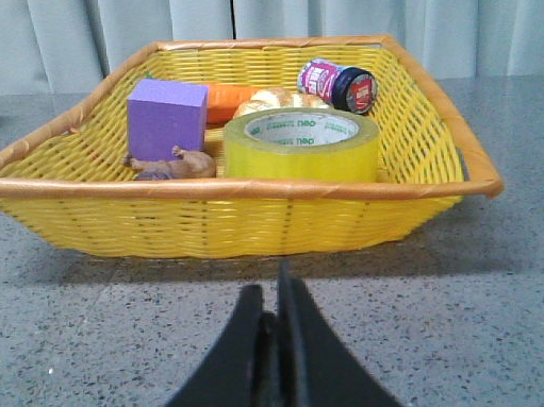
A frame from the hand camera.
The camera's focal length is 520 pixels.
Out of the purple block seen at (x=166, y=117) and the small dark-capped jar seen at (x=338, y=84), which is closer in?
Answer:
purple block
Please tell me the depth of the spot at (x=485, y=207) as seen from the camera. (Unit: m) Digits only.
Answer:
0.370
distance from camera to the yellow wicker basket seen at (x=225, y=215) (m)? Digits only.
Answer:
0.290
